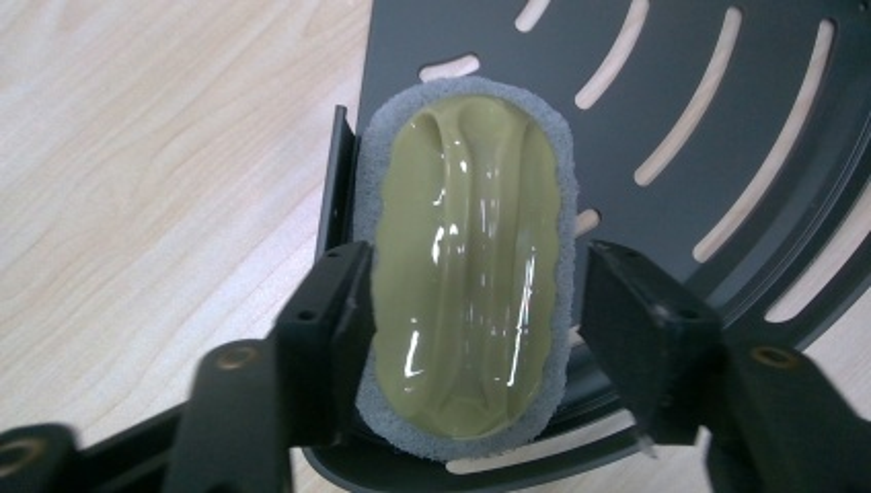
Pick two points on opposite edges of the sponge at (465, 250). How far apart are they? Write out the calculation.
True size ≈ 13.4 cm
Opposite edges: (465, 77), (465, 457)
Apparent size = 457 - 77 = 380 px
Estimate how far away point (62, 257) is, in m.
0.176
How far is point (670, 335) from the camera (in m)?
0.071
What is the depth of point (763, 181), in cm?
18.6
